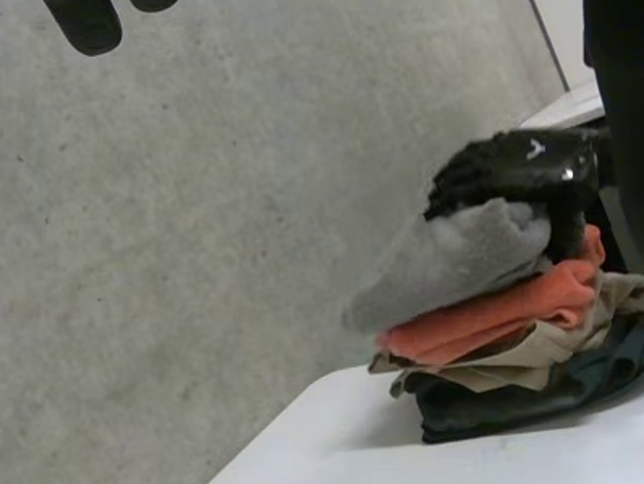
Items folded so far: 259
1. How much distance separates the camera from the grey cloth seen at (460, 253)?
Around 0.533 m
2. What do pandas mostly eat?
Pandas mostly eat bamboo.
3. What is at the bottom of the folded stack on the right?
a dark folded cloth
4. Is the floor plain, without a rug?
Yes, the floor is plain and has no rug.
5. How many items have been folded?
259 items
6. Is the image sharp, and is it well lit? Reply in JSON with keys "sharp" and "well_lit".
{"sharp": false, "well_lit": true}
